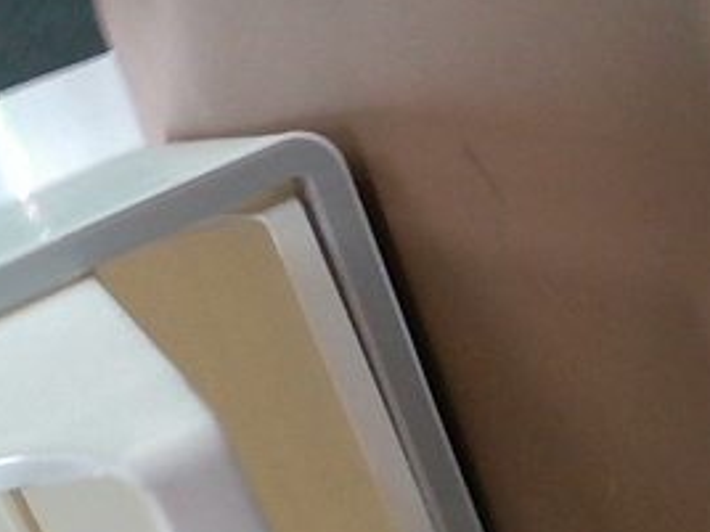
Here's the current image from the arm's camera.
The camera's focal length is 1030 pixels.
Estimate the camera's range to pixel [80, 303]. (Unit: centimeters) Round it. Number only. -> 26
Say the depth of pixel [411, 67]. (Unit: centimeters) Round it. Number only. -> 24
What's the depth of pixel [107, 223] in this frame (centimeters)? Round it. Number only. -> 28
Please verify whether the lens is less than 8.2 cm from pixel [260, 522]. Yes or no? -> No
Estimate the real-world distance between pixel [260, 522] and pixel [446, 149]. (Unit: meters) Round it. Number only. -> 0.11
